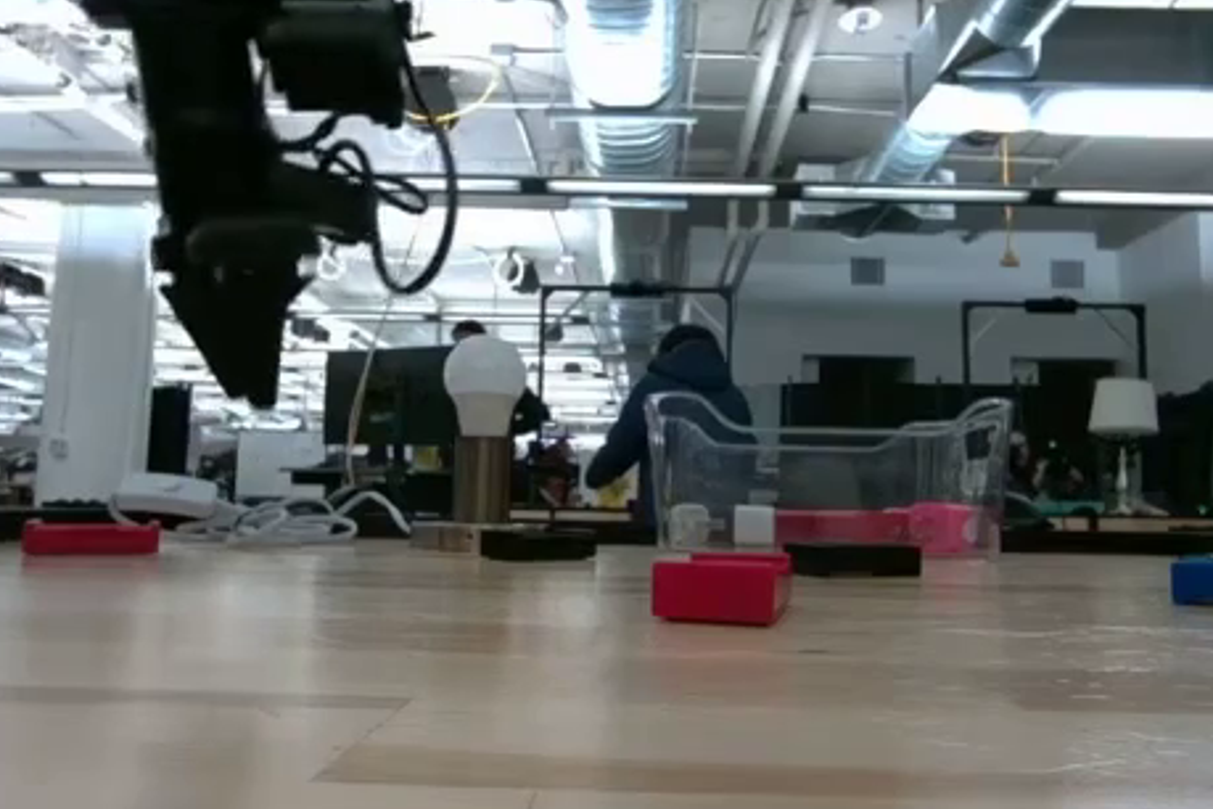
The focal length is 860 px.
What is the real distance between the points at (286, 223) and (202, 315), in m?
0.067
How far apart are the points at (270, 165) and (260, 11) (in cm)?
7.7
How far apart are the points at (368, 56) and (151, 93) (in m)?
0.108
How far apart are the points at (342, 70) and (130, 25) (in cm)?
10.2
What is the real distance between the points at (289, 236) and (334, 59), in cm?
11.0
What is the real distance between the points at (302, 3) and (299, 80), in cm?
4.1
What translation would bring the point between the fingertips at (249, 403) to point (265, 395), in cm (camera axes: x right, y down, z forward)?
2.3, -0.4, -3.2
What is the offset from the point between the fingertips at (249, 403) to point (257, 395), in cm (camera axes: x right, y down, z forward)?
2.0, -0.4, -3.5
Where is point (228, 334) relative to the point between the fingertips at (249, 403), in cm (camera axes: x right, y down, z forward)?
1.5, -3.4, -5.6
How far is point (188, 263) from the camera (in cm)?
38.6
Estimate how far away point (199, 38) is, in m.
0.430
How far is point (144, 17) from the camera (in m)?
0.424
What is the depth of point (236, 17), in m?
0.442
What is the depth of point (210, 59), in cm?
43.2
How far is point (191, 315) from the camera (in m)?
0.501
